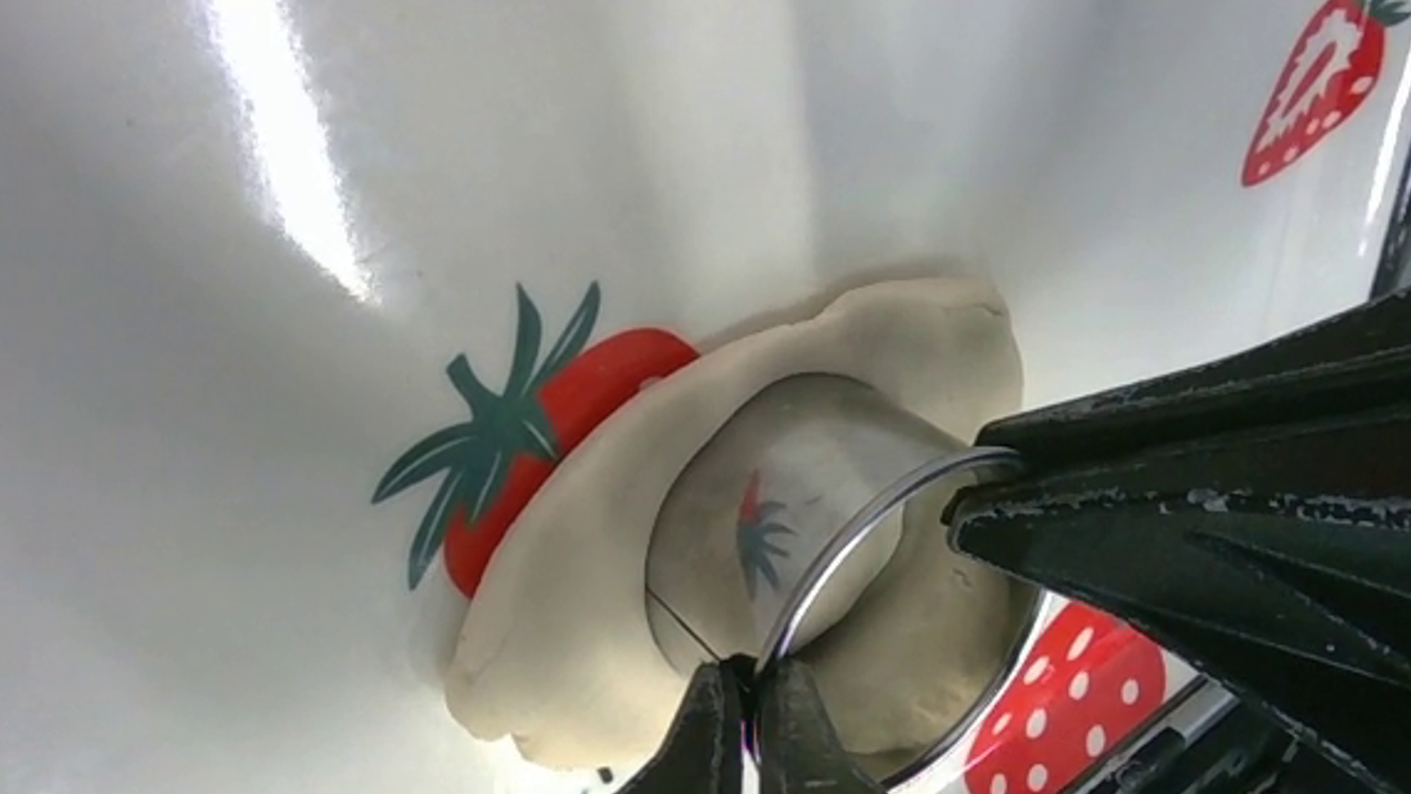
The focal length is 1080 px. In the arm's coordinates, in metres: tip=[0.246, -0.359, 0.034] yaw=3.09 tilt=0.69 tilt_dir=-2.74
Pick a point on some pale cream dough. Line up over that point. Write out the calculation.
Pale cream dough: at (564, 683)
Going straight down, the gripper lands at: (693, 627)
Error right in the picture ≈ -0.020 m
Error up in the picture ≈ -0.003 m
Picture right, in the arm's axes = (cos(yaw), sin(yaw)) = (cos(3.09), sin(3.09)) = (-0.999, 0.052)
Picture up, in the arm's axes = (-sin(yaw), cos(yaw)) = (-0.052, -0.999)
Move = error right × picture right + error up × picture up = -0.020 × (-0.999, 0.052) + (-0.003) × (-0.052, -0.999) = (0.020, 0.002) m
Goal = tip + move = (0.246, -0.359) + (0.020, 0.002) = (0.266, -0.357) m
Distance to move = √(0.020² + 0.002²) = 0.02010 m
Lined up before the move (within 0.02 m)? 0.02010 ≥ 0.02, so no
